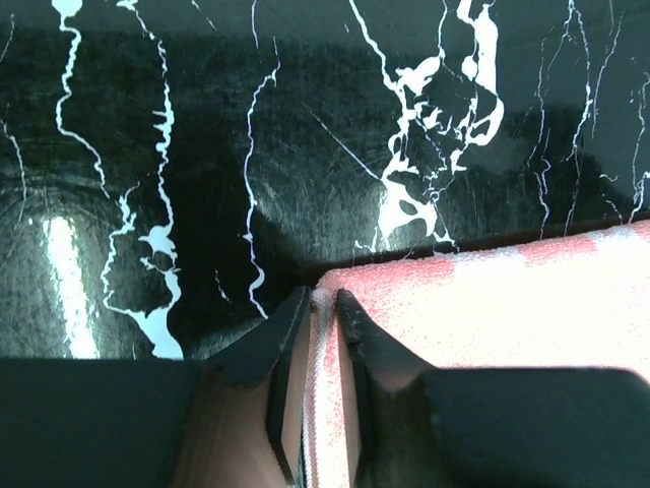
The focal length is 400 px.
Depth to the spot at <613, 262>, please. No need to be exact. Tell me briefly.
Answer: I'd estimate 199 millimetres.
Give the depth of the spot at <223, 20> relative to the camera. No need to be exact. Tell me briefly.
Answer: It's roughly 119 millimetres from the lens.
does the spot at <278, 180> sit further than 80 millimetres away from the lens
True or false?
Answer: true
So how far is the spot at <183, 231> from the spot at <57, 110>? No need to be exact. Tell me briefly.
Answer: 48 millimetres
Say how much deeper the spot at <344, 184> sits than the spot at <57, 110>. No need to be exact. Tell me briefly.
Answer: 37 millimetres, approximately.
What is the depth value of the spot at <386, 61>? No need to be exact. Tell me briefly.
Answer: Roughly 141 millimetres.
